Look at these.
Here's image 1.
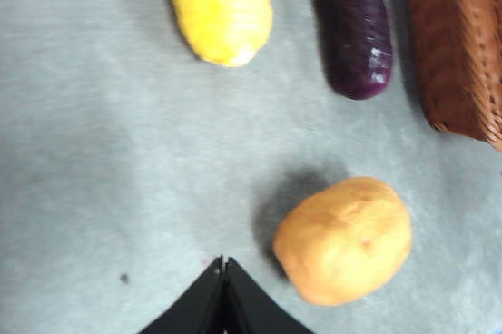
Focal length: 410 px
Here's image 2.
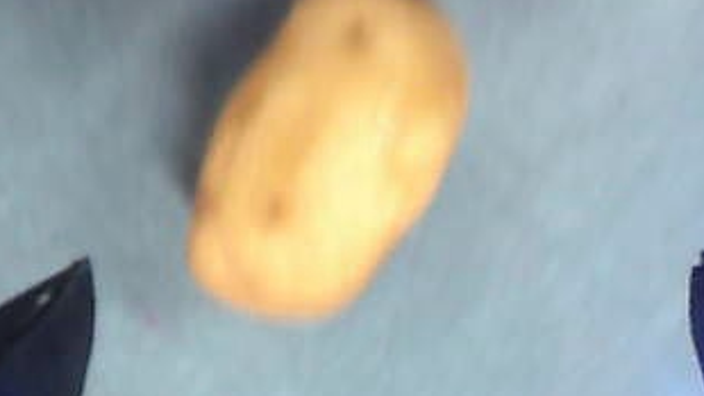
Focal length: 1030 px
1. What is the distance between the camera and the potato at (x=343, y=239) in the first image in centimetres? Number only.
20.2
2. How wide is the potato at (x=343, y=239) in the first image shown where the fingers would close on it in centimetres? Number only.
7.8
